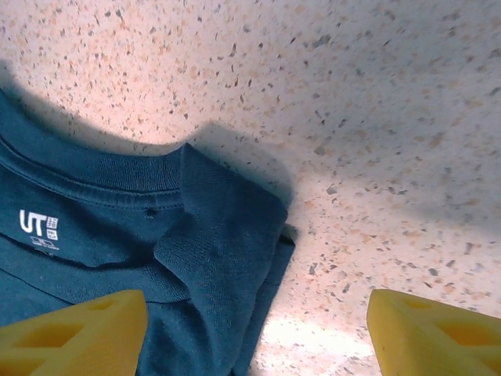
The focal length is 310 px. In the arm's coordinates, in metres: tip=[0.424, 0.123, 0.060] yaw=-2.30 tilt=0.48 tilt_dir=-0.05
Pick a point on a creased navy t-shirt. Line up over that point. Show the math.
Creased navy t-shirt: at (98, 223)
Going straight down, the gripper lands at: (286, 262)
Gap right in the image ≈ -0.090 m
Gap up in the image ≈ 0.016 m
Image right, in the arm's axes = (cos(yaw), sin(yaw)) = (cos(-2.30), sin(-2.30)) = (-0.666, -0.746)
Image up, in the arm's axes = (-sin(yaw), cos(yaw)) = (0.746, -0.666)
Move = gap right × image right + gap up × image up = -0.090 × (-0.666, -0.746) + 0.016 × (0.746, -0.666) = (0.072, 0.056) m
Goal = tip + move = (0.424, 0.123) + (0.072, 0.056) = (0.496, 0.179) m
Distance to move = √(0.072² + 0.056²) = 0.091 m
Already lined up (within 0.02 m)? 0.091 ≥ 0.02, so no
